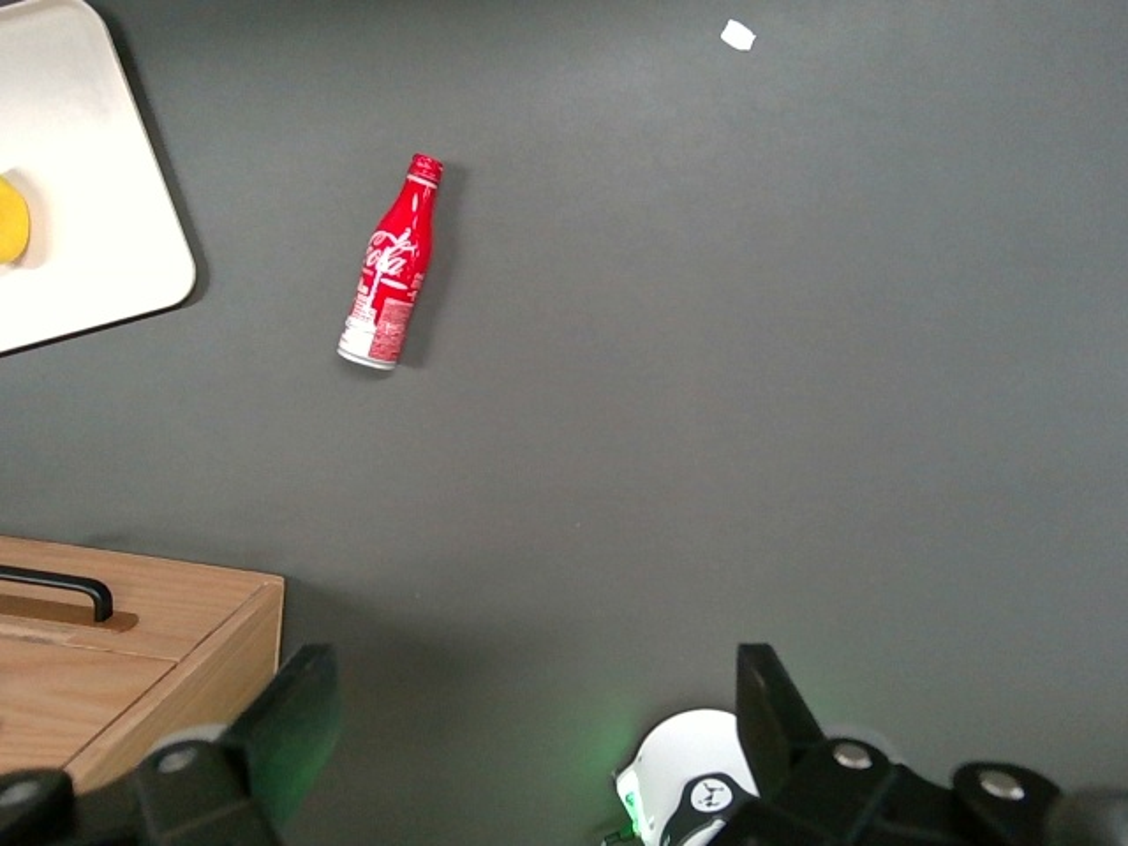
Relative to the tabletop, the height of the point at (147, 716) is 21.9 cm.
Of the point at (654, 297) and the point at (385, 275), the point at (385, 275) is higher.
